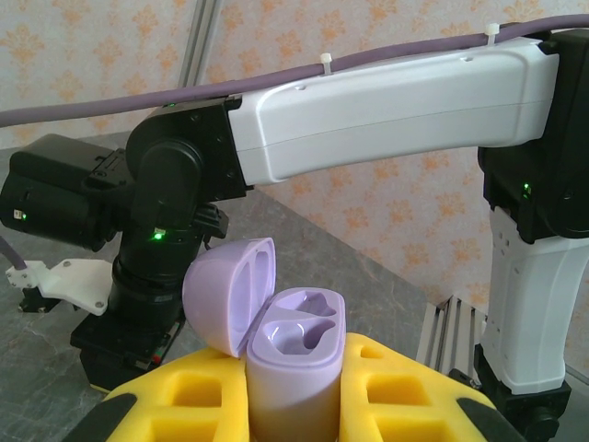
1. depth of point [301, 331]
8.3 centimeters.
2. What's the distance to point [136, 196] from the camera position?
21.2 centimeters.
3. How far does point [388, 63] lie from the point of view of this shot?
21.0 centimeters.
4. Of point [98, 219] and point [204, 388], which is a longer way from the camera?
Point [98, 219].
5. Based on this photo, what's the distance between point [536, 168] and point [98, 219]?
28.4 centimeters.
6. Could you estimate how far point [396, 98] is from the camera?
20.1 centimeters.
